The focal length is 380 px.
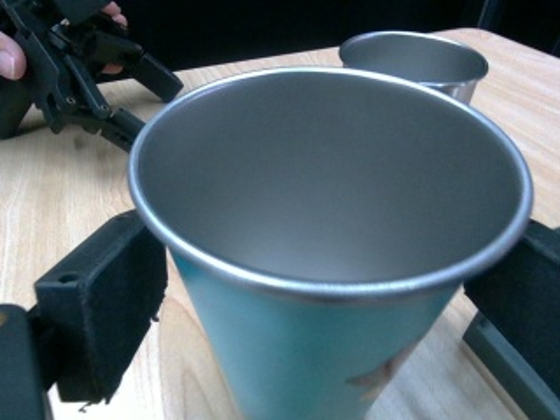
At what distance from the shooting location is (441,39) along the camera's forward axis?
0.225m

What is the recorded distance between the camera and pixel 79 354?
0.207 feet

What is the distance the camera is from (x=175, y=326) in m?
0.175

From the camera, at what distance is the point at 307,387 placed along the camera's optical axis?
78 mm

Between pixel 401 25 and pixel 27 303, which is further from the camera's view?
pixel 401 25

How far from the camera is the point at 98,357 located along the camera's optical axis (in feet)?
0.212

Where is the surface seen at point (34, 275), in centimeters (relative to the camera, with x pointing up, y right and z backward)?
(-3.5, -12.9, -19.7)

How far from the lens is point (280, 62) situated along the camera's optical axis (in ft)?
1.383

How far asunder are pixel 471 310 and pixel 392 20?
126.5cm

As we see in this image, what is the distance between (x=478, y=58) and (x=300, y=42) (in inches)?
40.43

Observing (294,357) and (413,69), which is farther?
(413,69)

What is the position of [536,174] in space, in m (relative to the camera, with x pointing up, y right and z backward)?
(0.025, 0.180, -0.266)

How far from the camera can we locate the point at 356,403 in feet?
0.319

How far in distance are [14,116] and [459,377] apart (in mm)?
337

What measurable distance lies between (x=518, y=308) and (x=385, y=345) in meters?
0.033

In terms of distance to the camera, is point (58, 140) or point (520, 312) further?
point (58, 140)

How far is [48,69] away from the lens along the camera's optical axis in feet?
0.729

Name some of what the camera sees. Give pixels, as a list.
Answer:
- teal metal cup (328,263)
